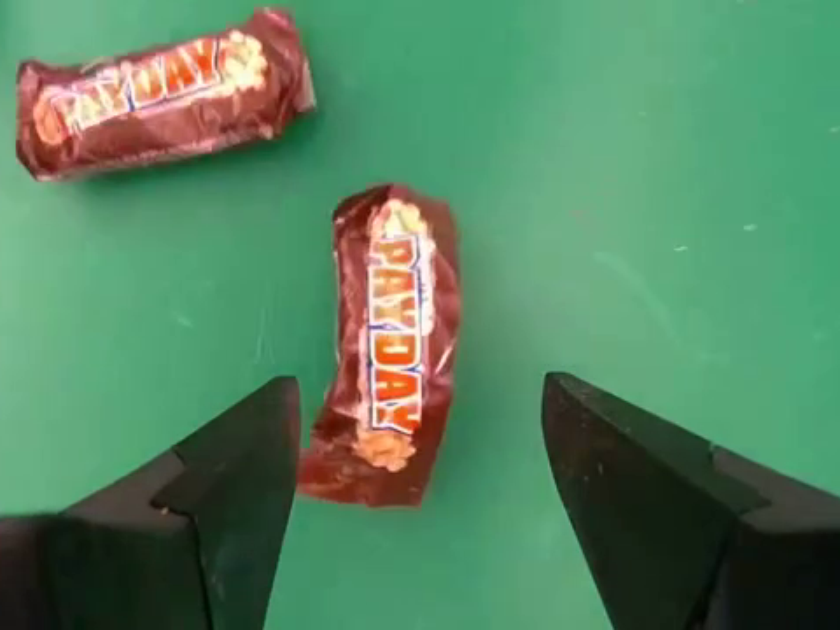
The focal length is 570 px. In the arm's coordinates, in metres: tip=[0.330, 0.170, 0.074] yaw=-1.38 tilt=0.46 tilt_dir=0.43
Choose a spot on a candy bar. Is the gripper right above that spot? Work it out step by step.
Candy bar: pixel (165, 104)
Where the gripper would land: (422, 396)
Gap right in the picture ~ -0.078 m
Gap up in the picture ~ 0.087 m
Picture right, in the arm's axes = (cos(yaw), sin(yaw)) = (cos(-1.38), sin(-1.38)) = (0.190, -0.982)
Picture up, in the arm's axes = (-sin(yaw), cos(yaw)) = (0.982, 0.190)
Move = gap right * picture right + gap up * picture up = -0.078 * (0.190, -0.982) + 0.087 * (0.982, 0.190) = (0.071, 0.093) m
Goal = tip + move = (0.330, 0.170) + (0.071, 0.093) = (0.401, 0.263) m
Length of the move = sqrt(0.071**2 + 0.093**2) = 0.117 m
Lined up (within 0.02 m)? 0.117 >= 0.02, so no
